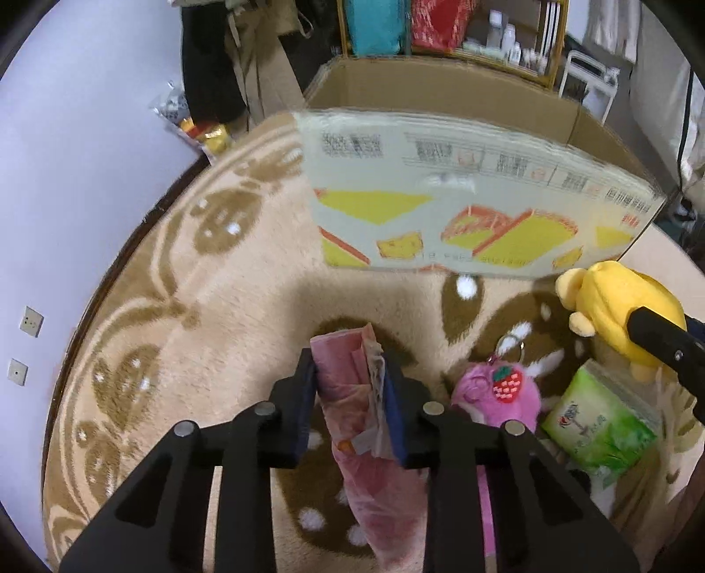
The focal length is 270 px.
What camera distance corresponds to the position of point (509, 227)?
0.451 feet

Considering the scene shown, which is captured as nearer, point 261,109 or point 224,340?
point 224,340

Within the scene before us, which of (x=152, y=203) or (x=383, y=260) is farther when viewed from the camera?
(x=152, y=203)

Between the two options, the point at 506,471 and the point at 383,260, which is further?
the point at 383,260

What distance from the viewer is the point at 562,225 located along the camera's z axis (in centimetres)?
12.6

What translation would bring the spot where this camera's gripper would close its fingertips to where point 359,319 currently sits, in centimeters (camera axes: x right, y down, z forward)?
(0.7, -1.4, 4.5)

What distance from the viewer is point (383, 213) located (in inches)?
5.68

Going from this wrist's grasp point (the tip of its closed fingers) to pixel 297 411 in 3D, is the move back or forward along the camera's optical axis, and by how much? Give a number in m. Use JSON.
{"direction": "back", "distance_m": 0.051}

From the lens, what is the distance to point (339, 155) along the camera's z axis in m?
0.11

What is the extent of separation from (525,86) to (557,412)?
26.8cm

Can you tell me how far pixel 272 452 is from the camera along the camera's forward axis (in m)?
0.06

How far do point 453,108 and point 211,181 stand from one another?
0.29 meters

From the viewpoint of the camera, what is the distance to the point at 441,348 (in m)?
0.17

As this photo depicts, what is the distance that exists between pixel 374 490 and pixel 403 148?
146 millimetres

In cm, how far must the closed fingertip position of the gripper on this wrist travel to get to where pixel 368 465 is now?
5.3

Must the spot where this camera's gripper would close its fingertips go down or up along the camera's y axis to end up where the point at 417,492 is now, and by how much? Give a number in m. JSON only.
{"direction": "down", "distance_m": 0.052}

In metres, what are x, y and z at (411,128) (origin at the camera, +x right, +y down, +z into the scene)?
(0.026, -0.065, 0.096)

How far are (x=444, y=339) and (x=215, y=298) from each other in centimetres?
17.1

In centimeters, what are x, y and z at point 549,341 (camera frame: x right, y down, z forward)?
(14.9, 4.0, 15.9)

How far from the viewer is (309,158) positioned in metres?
0.12

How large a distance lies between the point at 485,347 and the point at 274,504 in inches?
6.76

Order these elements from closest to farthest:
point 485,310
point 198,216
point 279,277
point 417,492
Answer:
point 417,492, point 485,310, point 279,277, point 198,216

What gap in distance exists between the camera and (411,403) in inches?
3.24

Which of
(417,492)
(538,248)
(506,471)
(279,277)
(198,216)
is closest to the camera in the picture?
(506,471)

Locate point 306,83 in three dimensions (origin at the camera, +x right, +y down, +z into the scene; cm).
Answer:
(-16.0, -76.5, 80.3)

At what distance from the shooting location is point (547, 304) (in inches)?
6.74

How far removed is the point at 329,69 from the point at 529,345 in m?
0.24
